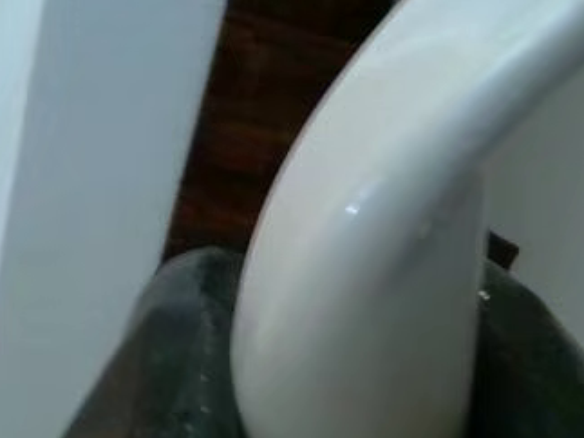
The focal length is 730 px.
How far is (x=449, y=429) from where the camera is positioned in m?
0.06

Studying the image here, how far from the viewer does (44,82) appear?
56.5 centimetres

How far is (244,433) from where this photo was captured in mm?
58

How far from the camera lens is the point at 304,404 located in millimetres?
56

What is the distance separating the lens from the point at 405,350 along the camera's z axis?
0.06 meters

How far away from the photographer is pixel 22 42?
0.61 metres

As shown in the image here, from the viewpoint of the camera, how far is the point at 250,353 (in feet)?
0.19

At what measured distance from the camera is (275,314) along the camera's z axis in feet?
0.18

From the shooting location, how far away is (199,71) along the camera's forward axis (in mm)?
608
